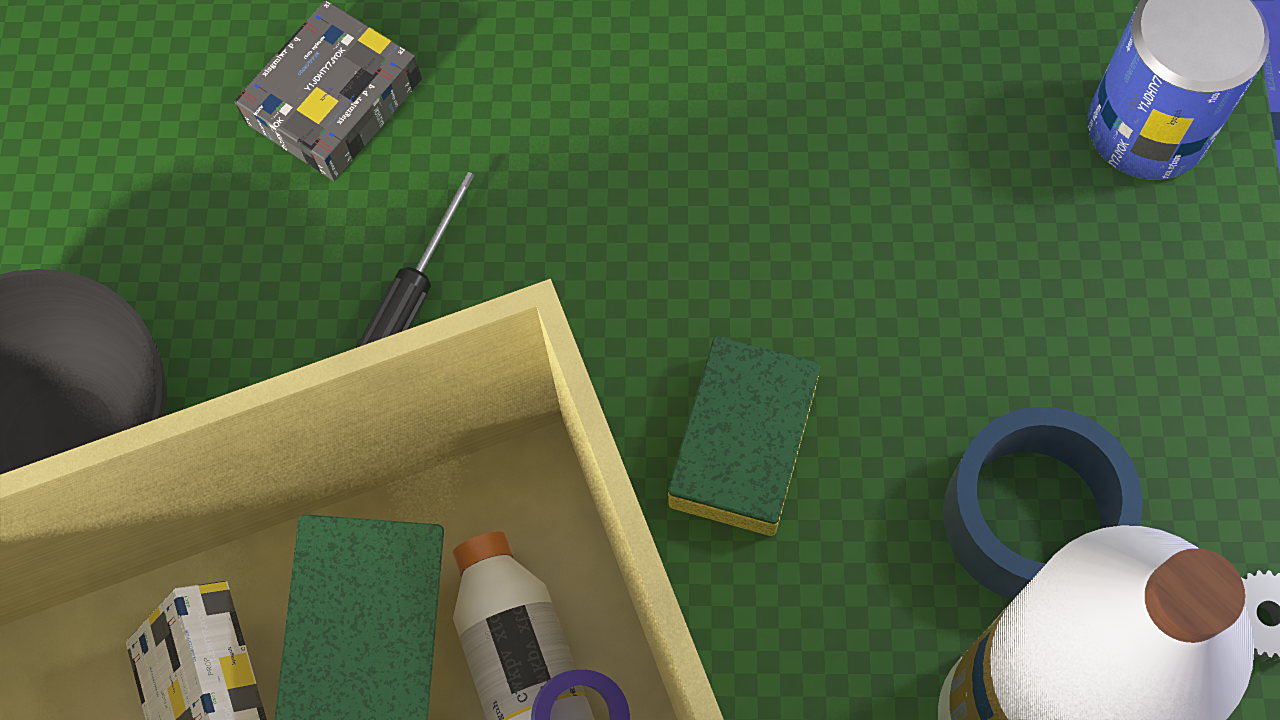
Would you say the box at (329, 89) is behind the bottle at (511, 633), depth-wise, from the camera's view? Return JSON.
Answer:
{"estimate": true}
If I drew a straight line from the box at (329, 89) to the bottle at (511, 633), how long would it be? [centimeters] Return JSON.
Answer:
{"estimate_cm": 35.9}
What's the spatial distance between the spot at (678, 585) and the can at (1175, 83)? [centimeters] Return JSON.
Answer:
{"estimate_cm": 38.2}
For the log: distance between the spot at (554, 594) and the spot at (1178, 136)? [centimeters] Return JSON.
Answer:
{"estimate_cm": 43.6}
Does the camera see the spot at (1178, 136) from a shorter distance than the spot at (333, 401)? Return JSON.
Answer:
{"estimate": false}
